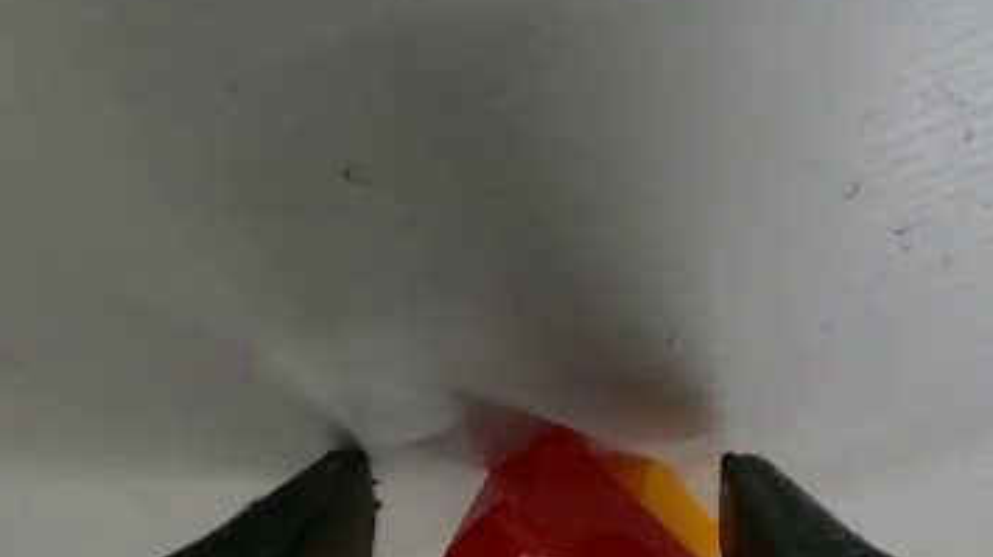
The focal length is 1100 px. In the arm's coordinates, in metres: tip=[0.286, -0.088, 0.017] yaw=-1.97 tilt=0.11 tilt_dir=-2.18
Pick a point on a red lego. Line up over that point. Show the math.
Red lego: at (574, 541)
Going straight down, the gripper lands at: (538, 473)
Gap right in the image ≈ 0.003 m
Gap up in the image ≈ 0.002 m
Image right, in the arm's axes = (cos(yaw), sin(yaw)) = (cos(-1.97), sin(-1.97)) = (-0.389, -0.921)
Image up, in the arm's axes = (-sin(yaw), cos(yaw)) = (0.921, -0.389)
Move = gap right × image right + gap up × image up = 0.003 × (-0.389, -0.921) + 0.002 × (0.921, -0.389) = (0.001, -0.004) m
Goal = tip + move = (0.286, -0.088) + (0.001, -0.004) = (0.287, -0.092) m
Distance to move = √(0.001² + (-0.004)²) = 0.004 m
Lined up already (within 0.02 m)? 0.004 < 0.02, so yes
